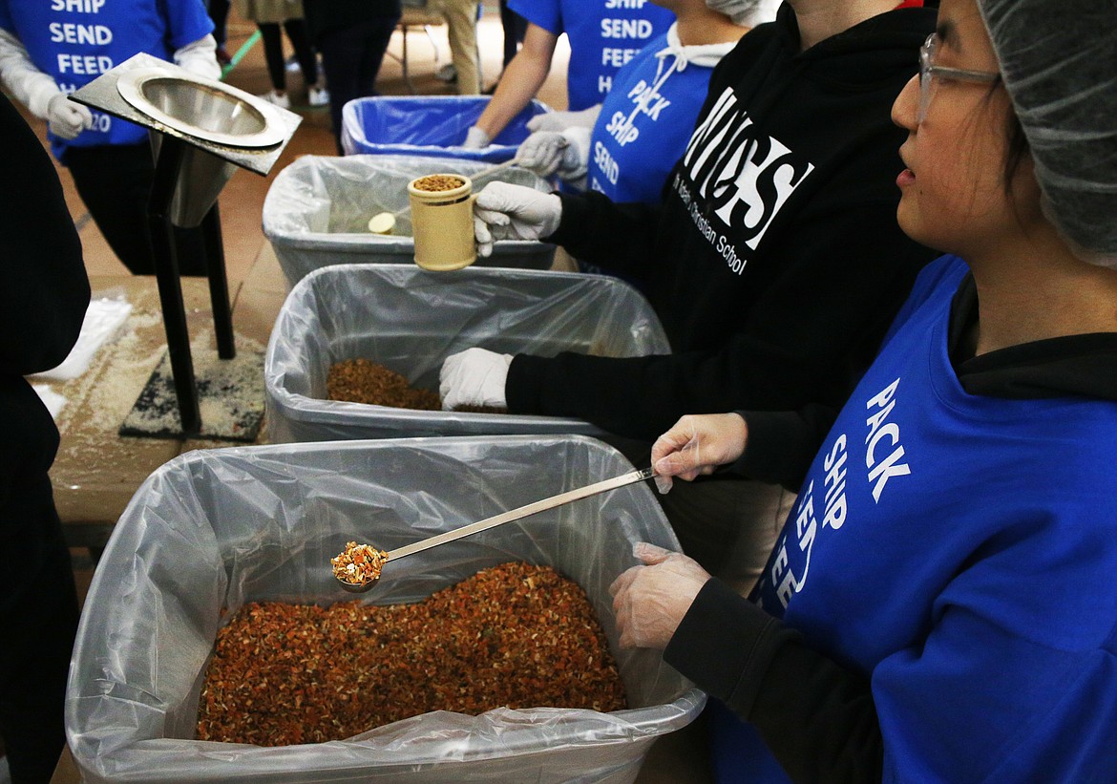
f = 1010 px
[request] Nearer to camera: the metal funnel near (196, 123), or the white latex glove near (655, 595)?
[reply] white latex glove
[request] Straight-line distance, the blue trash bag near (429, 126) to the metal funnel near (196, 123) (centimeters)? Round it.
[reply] 75
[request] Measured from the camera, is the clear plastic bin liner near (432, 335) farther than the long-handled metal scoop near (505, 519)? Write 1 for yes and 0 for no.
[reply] 1
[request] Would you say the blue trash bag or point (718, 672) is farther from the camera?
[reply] blue trash bag
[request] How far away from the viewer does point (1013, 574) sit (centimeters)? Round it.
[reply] 68
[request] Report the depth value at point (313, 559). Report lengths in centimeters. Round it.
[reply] 109
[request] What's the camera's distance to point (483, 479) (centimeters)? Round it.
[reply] 107
